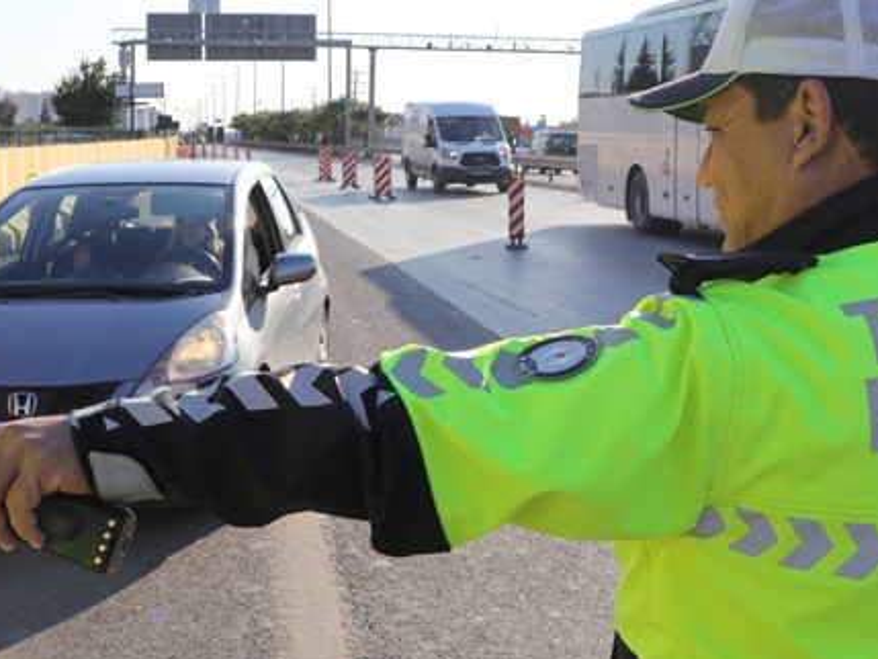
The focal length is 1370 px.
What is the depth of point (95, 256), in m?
7.04
